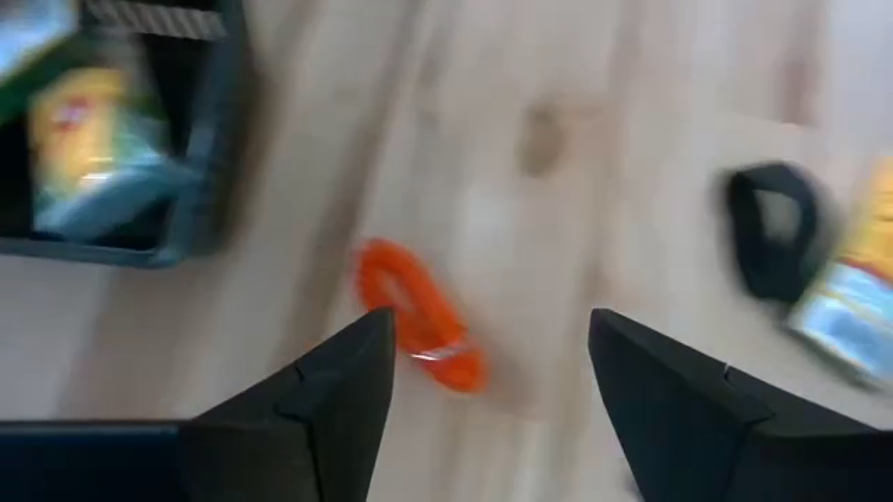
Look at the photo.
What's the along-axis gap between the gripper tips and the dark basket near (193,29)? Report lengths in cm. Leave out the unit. 9.9
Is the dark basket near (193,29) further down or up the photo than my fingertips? up
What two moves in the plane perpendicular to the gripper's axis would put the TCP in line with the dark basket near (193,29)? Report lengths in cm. 11.2 to the left / 7.9 up
